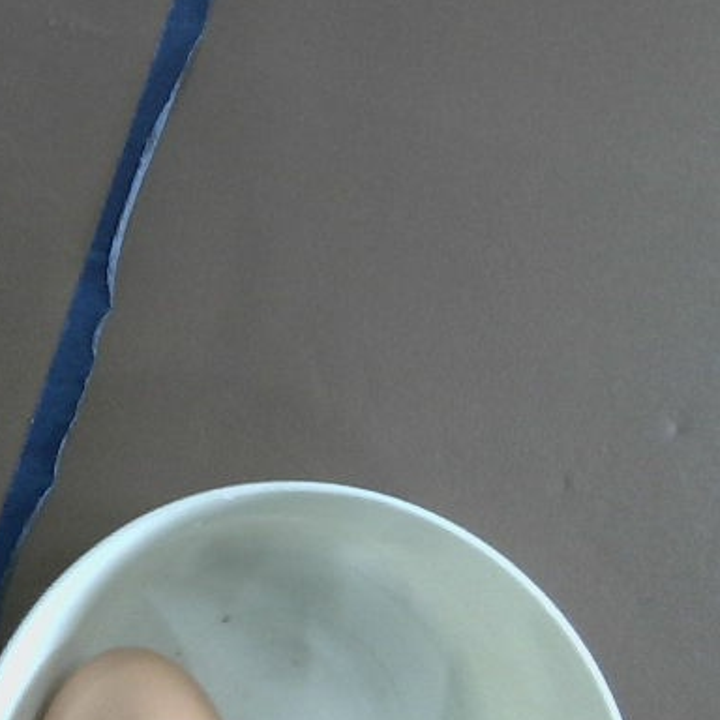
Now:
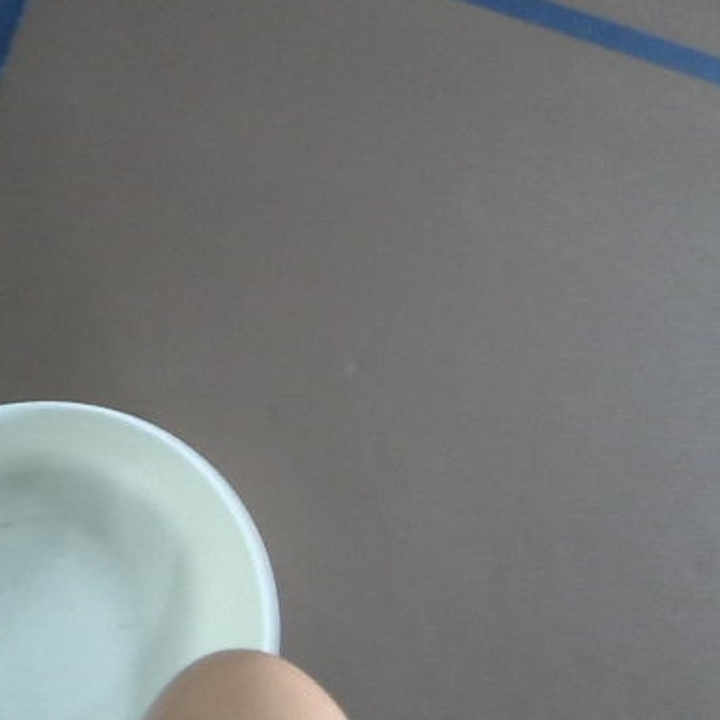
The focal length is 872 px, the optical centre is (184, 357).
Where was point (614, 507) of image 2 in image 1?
out of view
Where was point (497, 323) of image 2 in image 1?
out of view
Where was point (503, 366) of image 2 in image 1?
out of view
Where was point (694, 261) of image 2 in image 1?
out of view
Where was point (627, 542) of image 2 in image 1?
out of view
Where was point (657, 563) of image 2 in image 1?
out of view
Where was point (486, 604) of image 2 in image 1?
out of view
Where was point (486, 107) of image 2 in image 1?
out of view
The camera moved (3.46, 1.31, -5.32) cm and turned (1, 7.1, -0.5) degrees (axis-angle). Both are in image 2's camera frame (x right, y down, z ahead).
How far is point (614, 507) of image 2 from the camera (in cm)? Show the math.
Same point in image 1: out of view, so can't triangulate
Depth ≈ 27.5 cm
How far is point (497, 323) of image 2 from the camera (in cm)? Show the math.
Same point in image 1: out of view, so can't triangulate
Depth ≈ 27.9 cm
